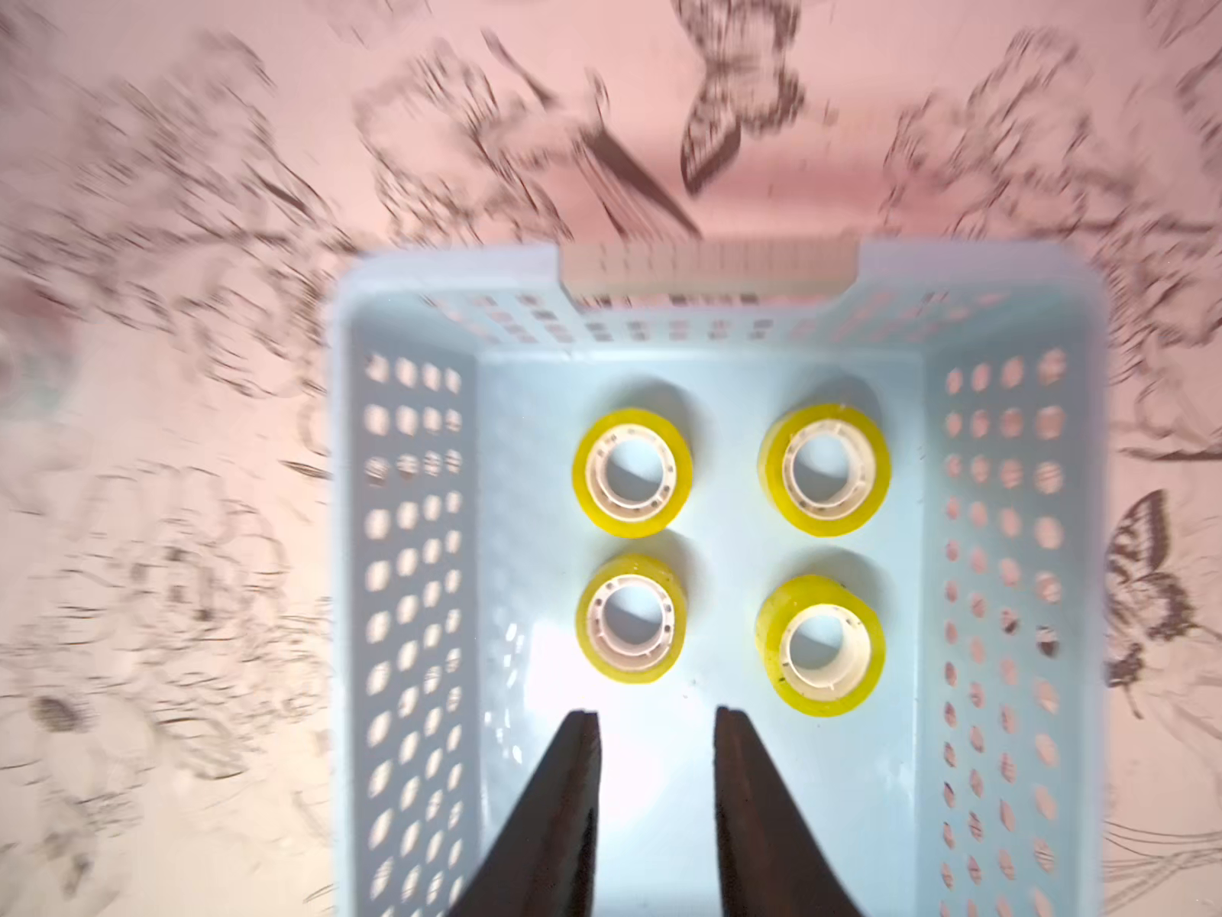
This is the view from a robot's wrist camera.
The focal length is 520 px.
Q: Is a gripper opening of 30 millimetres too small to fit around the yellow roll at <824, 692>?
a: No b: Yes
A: b
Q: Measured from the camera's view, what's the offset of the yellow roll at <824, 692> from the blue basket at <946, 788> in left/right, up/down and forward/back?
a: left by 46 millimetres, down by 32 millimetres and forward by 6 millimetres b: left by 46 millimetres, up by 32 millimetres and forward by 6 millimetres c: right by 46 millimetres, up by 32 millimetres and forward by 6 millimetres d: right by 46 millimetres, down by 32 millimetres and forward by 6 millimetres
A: b
